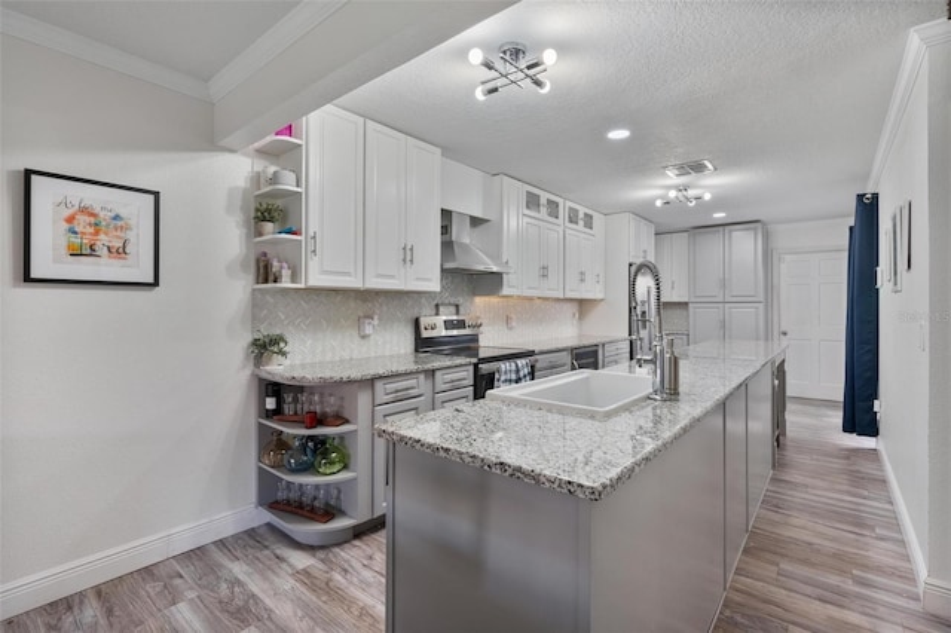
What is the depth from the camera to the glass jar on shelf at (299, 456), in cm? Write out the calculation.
Edge pixels: (299, 435), (299, 472)
Physical span parallel to the image plane ≈ 19.8 cm
Apparent span = 472 - 435 = 37 px
Focal length ≈ 460 px
Depth = focal length * physical span / apparent span = 460 * 19.8 / 37 = 246.2 cm
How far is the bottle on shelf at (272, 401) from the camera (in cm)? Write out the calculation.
Edge pixels: (272, 382), (272, 417)
Physical span parallel to the image plane ≈ 20.1 cm
Apparent span = 417 - 382 = 35 px
Depth = focal length * physical span / apparent span = 460 * 20.1 / 35 = 264.2 cm
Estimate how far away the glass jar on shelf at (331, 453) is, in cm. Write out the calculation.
Edge pixels: (331, 437), (331, 475)
Physical span parallel to the image plane ≈ 20.2 cm
Apparent span = 475 - 437 = 38 px
Depth = focal length * physical span / apparent span = 460 * 20.2 / 38 = 244.5 cm
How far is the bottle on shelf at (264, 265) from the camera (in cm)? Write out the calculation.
Edge pixels: (263, 251), (263, 284)
Physical span parallel to the image plane ≈ 18.4 cm
Apparent span = 284 - 251 = 33 px
Depth = focal length * physical span / apparent span = 460 * 18.4 / 33 = 256.5 cm
